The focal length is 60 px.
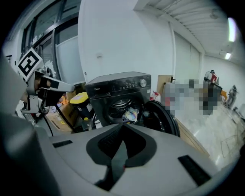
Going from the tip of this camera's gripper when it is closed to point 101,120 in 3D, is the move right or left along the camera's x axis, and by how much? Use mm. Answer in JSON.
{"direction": "left", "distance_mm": 240}

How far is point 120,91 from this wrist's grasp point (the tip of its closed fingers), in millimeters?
381

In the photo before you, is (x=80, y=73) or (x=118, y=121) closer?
(x=118, y=121)

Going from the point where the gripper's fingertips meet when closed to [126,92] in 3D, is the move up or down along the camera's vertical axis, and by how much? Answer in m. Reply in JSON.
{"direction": "up", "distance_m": 0.078}

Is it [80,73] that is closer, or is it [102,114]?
[102,114]

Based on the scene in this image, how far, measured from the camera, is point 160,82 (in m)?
1.427

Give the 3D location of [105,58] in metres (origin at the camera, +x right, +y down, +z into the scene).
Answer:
(-0.347, -0.691, 0.961)

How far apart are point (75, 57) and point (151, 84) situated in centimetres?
205.4

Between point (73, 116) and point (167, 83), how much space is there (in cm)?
249.0

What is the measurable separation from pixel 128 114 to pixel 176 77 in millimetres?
2443

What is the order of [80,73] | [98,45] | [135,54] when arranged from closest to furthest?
[98,45] < [135,54] < [80,73]

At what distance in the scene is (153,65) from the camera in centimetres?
120.6

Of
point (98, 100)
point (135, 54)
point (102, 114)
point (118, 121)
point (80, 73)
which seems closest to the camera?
point (98, 100)

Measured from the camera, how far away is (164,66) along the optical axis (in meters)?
1.279

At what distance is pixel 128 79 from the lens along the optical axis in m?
0.451

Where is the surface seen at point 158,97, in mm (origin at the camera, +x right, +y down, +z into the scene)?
(692, 34, 1068)

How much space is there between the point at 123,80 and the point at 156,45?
1.440 m

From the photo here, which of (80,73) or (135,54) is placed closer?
(135,54)

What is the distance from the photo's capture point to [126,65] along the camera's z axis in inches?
43.09

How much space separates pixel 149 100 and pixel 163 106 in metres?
0.296

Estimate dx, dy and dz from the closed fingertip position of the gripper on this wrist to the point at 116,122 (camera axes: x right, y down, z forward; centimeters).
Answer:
(-8.3, 28.4, 56.7)

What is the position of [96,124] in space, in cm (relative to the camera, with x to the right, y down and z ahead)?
(-49.0, 52.6, 92.3)

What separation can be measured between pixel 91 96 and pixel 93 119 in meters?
0.713

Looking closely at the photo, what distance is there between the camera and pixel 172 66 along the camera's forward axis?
4.357ft

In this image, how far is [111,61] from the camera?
101.0 cm

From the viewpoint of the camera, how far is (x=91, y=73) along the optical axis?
1012mm

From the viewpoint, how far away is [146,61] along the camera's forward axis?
114.2 cm
